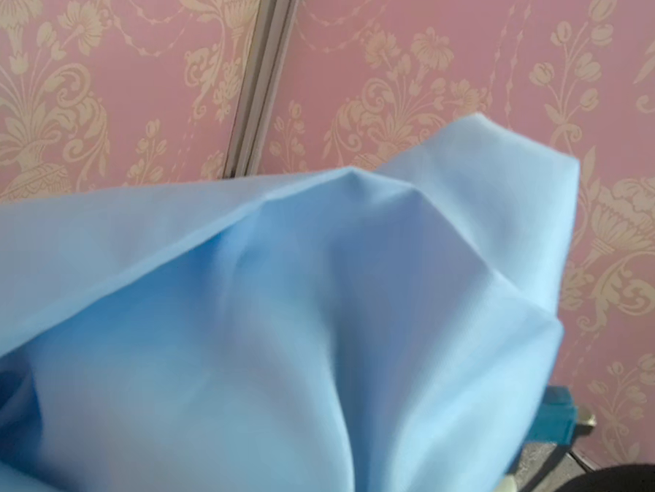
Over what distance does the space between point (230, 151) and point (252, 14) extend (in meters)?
0.20

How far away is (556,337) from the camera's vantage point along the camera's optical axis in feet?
0.36

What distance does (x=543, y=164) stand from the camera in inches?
4.63

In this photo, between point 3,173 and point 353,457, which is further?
point 3,173

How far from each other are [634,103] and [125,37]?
1.646 ft

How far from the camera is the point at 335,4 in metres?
0.61

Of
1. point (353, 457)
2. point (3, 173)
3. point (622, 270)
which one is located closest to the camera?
point (353, 457)

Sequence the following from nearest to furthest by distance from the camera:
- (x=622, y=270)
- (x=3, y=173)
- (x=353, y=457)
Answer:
(x=353, y=457), (x=3, y=173), (x=622, y=270)

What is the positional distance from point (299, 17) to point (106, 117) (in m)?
0.27

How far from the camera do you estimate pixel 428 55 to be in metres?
0.57

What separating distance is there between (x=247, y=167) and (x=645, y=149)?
54.1cm

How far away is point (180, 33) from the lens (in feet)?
1.77

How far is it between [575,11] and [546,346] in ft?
1.58

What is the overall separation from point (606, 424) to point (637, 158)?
36.0 centimetres

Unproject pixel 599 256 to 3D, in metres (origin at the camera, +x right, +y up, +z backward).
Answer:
(0.319, -0.012, -0.572)

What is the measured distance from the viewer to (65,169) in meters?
0.51

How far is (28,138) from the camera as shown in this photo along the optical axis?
0.45 meters

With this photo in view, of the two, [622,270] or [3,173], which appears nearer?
[3,173]

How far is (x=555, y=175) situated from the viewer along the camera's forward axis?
0.12m

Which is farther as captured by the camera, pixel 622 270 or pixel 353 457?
pixel 622 270

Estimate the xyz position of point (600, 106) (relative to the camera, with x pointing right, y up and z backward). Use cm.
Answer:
(28.1, 13.3, -50.4)

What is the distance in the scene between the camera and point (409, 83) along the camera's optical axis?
603 millimetres

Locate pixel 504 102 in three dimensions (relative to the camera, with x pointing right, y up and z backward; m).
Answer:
(0.199, 0.149, -0.552)
